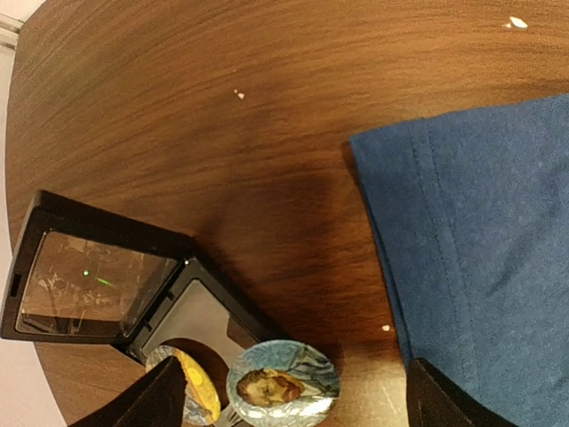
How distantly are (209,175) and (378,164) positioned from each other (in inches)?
2.69

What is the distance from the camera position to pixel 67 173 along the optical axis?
14.8 centimetres

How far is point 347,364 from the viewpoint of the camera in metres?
0.111

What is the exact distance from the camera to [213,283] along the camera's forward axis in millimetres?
113

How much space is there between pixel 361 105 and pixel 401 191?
0.036 meters

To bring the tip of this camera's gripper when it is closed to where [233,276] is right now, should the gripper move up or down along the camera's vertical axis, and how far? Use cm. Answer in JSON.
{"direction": "up", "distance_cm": 3.0}

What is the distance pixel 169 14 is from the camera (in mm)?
124

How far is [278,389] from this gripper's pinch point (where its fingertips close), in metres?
0.015

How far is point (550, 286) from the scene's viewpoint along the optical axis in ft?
0.282

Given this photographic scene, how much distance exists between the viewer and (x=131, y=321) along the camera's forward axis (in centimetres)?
12.2

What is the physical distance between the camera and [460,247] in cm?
9.6

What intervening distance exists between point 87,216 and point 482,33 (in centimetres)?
16.2

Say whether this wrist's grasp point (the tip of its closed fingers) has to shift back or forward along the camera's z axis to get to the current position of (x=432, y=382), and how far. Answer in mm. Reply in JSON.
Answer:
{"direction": "back", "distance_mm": 21}

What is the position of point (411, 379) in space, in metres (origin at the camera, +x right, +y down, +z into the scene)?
(0.041, 0.054, 0.088)

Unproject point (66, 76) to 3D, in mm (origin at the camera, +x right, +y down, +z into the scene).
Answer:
(-154, -99, 147)

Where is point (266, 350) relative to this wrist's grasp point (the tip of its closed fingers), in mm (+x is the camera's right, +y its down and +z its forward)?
(-10, -6, 10)

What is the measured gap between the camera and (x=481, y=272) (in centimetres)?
9.4

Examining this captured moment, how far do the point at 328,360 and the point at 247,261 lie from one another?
0.050 metres

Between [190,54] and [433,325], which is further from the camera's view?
[190,54]

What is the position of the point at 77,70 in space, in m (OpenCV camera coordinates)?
(-0.140, -0.099, 0.144)

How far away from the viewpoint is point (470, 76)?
9.2cm

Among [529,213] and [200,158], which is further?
[200,158]

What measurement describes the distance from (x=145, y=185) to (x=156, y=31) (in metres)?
0.084

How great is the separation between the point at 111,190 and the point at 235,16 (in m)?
0.107

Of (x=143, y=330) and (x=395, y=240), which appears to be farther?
(x=143, y=330)
